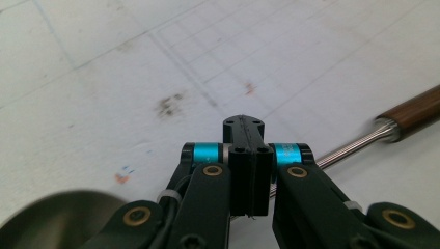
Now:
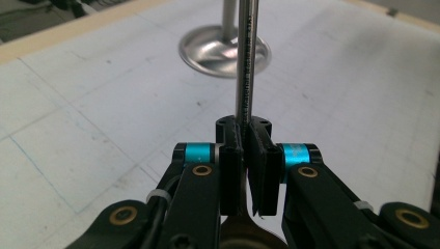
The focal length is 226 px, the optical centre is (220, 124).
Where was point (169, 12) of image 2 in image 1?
out of view
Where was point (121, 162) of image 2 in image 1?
[131, 28]
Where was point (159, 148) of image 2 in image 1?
[175, 19]
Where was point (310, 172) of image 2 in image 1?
on the gripper
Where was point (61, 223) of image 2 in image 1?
[60, 74]
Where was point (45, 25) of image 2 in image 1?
out of view
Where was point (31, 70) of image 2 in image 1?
out of view
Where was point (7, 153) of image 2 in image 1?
[28, 11]
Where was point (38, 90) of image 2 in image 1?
out of view
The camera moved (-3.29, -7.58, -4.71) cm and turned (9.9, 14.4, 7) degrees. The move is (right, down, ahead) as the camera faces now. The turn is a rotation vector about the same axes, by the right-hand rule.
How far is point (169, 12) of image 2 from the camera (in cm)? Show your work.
Same point in image 1: out of view, so can't triangulate
Estimated depth: about 43.7 cm
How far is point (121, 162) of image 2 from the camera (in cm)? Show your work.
Same point in image 1: (131, 28)
Lens distortion: small
Without the rotation = (131, 28) rotated by (-9.9, -14.4, -7) degrees = (54, 77)
Parallax in y = 77 - 162 = -85 px
Pixels from centre = 77 - 124 = -47 px
Depth = (focal length * move down - pixels from centre * move ahead) / parallax = (226 * (-7.58) - (-47) * (-4.71)) / (-85) = (-1713.08 - 221.37) / (-85) = -1934.45 / (-85) = 22.8 cm
